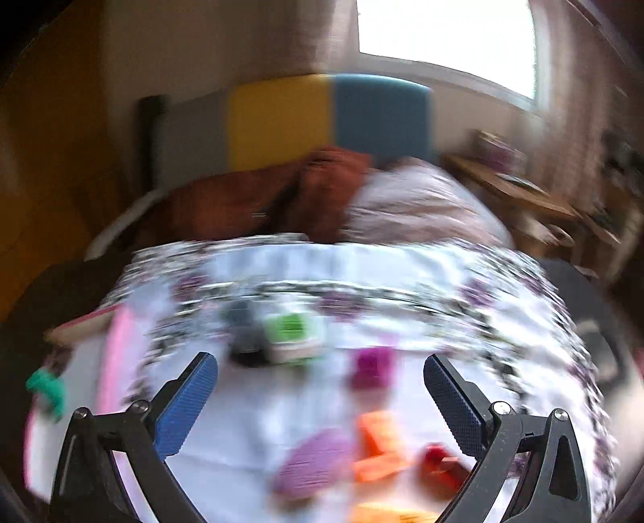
I want to know how far the surface at [440, 250] is from the surface at [344, 406]. Measure in m.

roughly 0.307 m

What's the as-the-crow-flies distance from the surface at [189, 449] to the surface at [136, 233], in m?

Somewhere around 0.843 m.

How much deeper does the surface at [486, 202] sit in the image than the surface at [189, 449], in m?

Close to 0.527 m.

